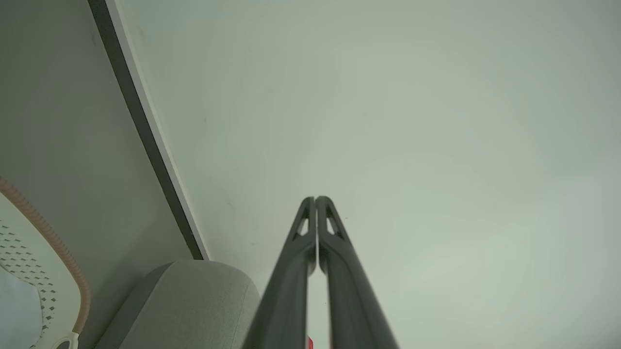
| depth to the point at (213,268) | 63.6 cm |
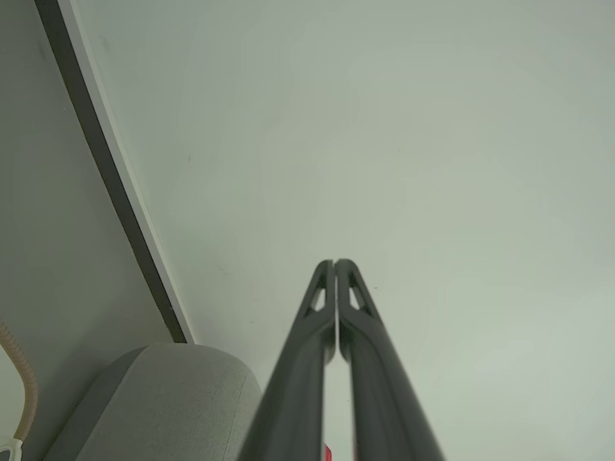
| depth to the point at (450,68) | 51.8 cm |
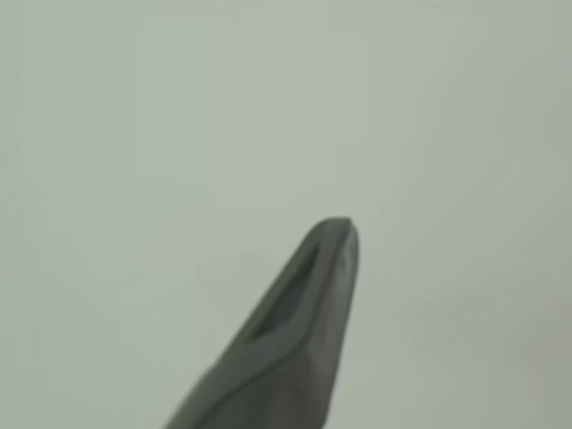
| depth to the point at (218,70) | 67.6 cm |
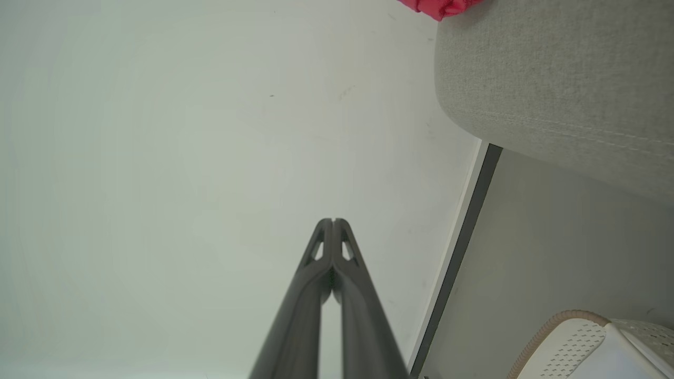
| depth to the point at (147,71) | 54.0 cm |
